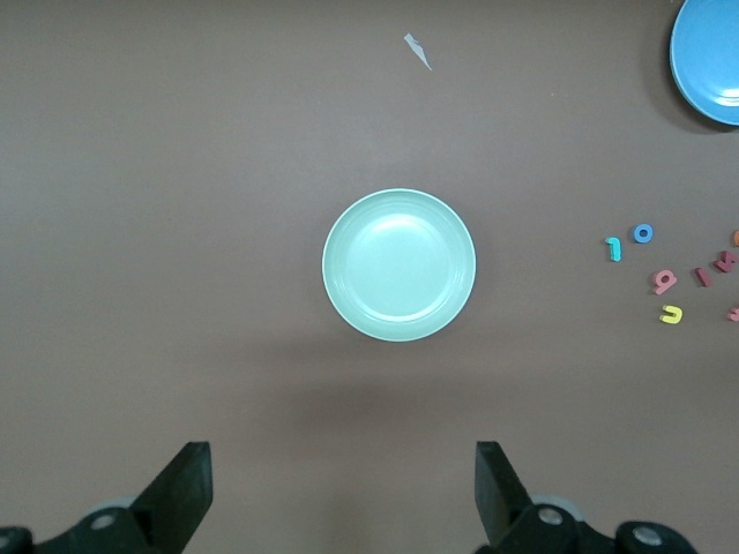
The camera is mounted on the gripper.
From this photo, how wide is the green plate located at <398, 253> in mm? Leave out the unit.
196
